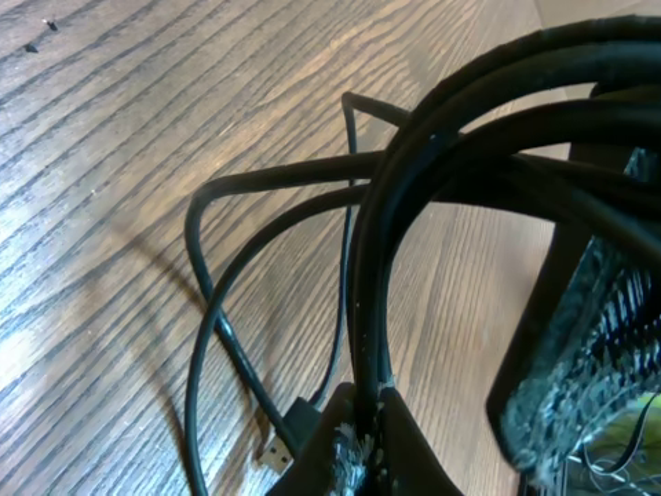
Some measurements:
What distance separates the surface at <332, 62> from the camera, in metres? Approx. 0.276 metres
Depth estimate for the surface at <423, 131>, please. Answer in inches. Approx. 2.8 inches
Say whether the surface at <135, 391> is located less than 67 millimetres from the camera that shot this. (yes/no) No
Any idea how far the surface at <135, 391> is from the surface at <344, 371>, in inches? Approx. 4.3 inches
